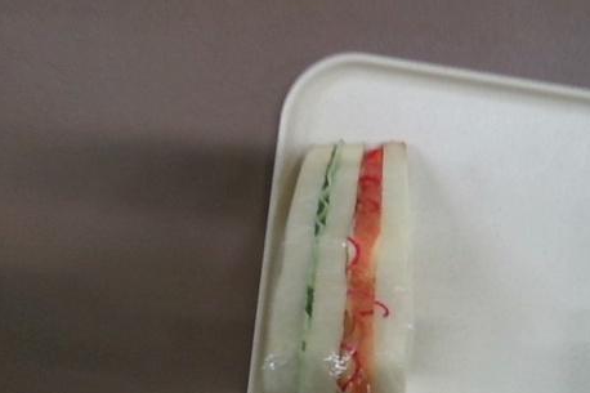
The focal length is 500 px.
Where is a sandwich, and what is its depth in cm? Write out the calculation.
Position in the image: (342, 322)
Endpoints: (269, 322), (411, 334)
Size in pixels = √((411 - 269)² + (334 - 322)²) = 143 px
True size ≈ 5.0 cm
Depth = focal length × true size / size in pixels = 500 × 5.0 / 143 = 17.5 cm
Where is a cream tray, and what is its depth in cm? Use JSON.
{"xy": [535, 220], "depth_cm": 25.0}
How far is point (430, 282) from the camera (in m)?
0.256
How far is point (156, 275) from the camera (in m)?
0.262
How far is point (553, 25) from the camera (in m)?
0.237
